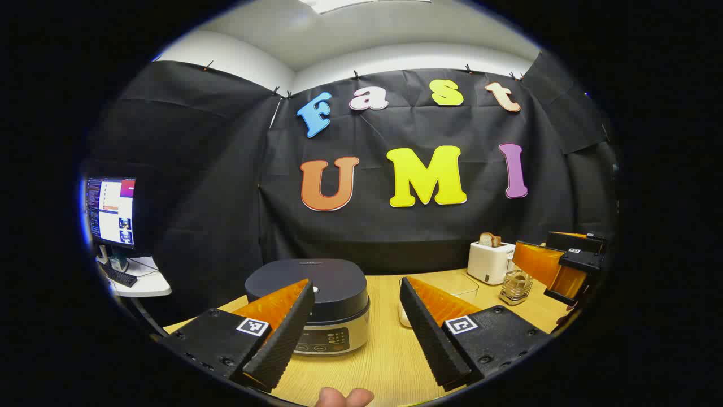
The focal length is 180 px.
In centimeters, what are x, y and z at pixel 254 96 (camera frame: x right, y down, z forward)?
(-70.3, -81.9, 82.2)

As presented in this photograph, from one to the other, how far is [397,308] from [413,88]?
44.71 inches

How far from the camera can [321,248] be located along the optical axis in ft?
2.660

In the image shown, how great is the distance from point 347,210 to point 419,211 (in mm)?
316

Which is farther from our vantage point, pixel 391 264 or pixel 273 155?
pixel 273 155

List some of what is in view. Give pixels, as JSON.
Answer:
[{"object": "holder", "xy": [515, 287]}, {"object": "monitor", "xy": [110, 210]}, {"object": "rice cooker", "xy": [336, 296]}]

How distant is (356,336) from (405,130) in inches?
34.34

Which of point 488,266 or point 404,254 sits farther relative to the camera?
point 404,254

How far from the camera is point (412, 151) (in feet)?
2.438

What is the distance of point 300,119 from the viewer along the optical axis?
96.8cm

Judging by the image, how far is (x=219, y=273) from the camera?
0.630m

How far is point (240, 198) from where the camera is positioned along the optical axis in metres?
0.814

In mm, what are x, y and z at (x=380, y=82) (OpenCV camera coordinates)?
(123, -848, 845)

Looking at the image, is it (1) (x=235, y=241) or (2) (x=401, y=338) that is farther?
(1) (x=235, y=241)

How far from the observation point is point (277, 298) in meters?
0.103

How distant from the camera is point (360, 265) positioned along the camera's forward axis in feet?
2.540

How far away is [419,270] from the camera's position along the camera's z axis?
2.369ft

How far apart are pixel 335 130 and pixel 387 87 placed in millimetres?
438
